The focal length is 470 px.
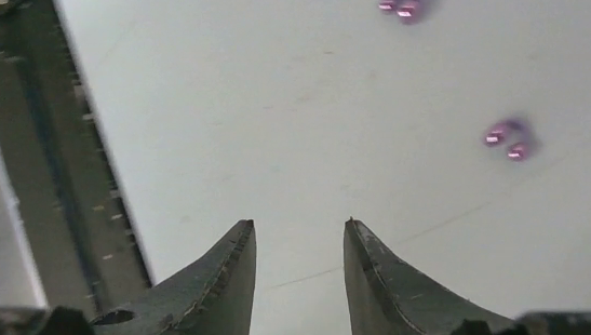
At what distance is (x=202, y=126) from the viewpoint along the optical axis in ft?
1.280

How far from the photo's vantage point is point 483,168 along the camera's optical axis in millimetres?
316

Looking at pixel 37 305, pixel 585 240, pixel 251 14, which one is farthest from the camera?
pixel 37 305

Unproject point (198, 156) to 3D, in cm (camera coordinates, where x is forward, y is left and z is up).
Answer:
(39.1, 8.1, 0.9)

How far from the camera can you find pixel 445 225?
0.324 meters

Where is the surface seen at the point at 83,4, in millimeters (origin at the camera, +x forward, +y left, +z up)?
(432, 196, 150)

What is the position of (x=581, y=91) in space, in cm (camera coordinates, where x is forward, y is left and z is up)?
(29.5, -18.4, 4.9)

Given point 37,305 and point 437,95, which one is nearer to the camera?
point 437,95

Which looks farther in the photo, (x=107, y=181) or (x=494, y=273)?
(x=107, y=181)

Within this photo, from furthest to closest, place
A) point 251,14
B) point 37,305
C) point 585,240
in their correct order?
point 37,305
point 251,14
point 585,240

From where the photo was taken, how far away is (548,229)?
302mm

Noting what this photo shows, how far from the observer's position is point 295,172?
362mm

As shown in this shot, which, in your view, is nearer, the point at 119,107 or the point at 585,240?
the point at 585,240

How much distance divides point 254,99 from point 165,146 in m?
0.091

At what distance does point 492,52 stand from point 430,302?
0.276 metres

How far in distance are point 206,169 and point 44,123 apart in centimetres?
17.9

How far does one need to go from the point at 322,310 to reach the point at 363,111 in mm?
154

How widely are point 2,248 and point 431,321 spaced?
0.508 meters

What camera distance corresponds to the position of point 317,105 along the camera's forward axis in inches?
14.02

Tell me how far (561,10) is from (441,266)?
0.187 metres

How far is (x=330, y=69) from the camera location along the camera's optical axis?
35.2cm

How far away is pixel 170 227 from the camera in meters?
0.401

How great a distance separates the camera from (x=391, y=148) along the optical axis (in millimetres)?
337
